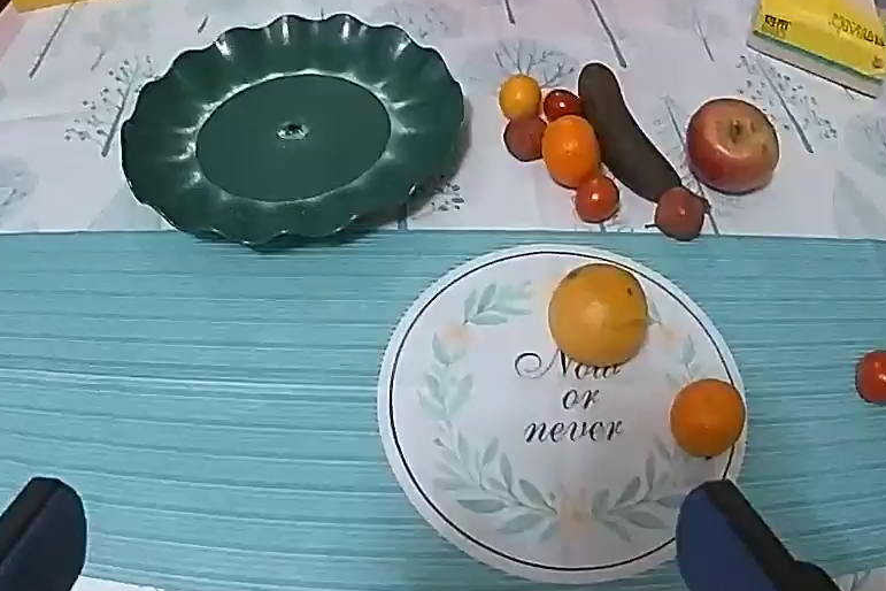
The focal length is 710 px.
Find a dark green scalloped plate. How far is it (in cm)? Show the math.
Position in the image: (297, 127)
Edges: (125, 171), (459, 89)
Span in the image = √((459 − 125)² + (171 − 89)²) = 344 px
Physical span ≈ 24.5 cm
Depth = focal length × physical span ÷ span in the image = 710 × 24.5 ÷ 344 = 50.6 cm
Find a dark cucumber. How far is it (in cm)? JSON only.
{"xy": [641, 168], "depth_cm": 44.0}
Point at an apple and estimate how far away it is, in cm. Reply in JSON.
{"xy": [731, 142], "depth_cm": 42.0}
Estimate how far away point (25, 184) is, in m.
0.501
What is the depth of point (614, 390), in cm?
37.1
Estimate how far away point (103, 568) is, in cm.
32.4
